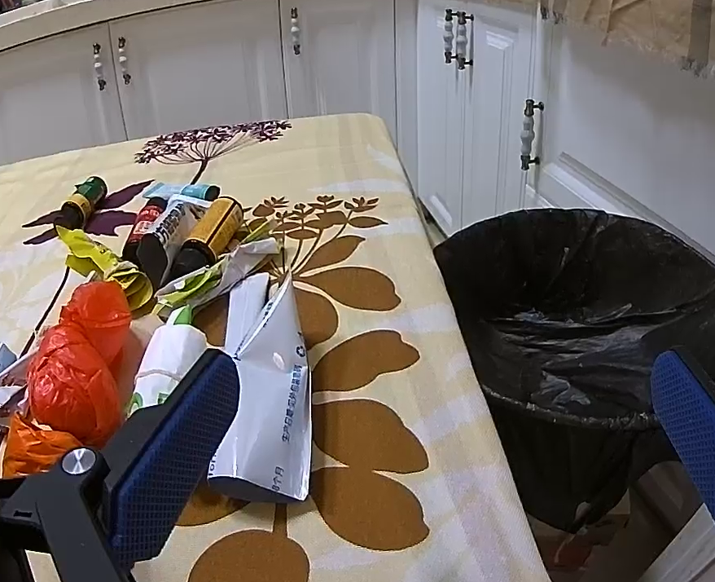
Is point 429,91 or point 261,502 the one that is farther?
point 429,91

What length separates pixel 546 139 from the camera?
70.8 cm

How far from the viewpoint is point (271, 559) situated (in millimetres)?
158

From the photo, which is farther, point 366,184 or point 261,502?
point 366,184

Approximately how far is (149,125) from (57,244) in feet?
3.105

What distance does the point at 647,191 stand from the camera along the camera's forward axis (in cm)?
51.4

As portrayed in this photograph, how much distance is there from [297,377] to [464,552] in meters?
0.094

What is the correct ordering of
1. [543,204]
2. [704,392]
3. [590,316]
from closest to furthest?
[704,392], [590,316], [543,204]

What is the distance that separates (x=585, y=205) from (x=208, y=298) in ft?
1.862

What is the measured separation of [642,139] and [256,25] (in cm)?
94.4

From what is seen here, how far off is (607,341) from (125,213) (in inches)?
17.09

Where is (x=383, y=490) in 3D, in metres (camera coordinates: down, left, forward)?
(0.075, -0.007, 0.177)

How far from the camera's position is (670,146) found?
0.456m

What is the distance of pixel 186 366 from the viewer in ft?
0.681

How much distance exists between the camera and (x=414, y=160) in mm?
1377

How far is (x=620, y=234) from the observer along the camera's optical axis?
0.440 m

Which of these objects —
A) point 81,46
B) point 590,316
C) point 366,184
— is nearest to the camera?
point 366,184

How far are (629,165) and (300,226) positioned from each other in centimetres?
43.4

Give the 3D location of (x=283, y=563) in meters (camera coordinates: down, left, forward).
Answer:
(0.095, 0.029, 0.156)

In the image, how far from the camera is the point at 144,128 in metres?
1.161

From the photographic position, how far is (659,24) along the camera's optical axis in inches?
14.07

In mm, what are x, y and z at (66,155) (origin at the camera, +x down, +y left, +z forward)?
(-143, 357, 515)

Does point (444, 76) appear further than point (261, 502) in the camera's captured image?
Yes
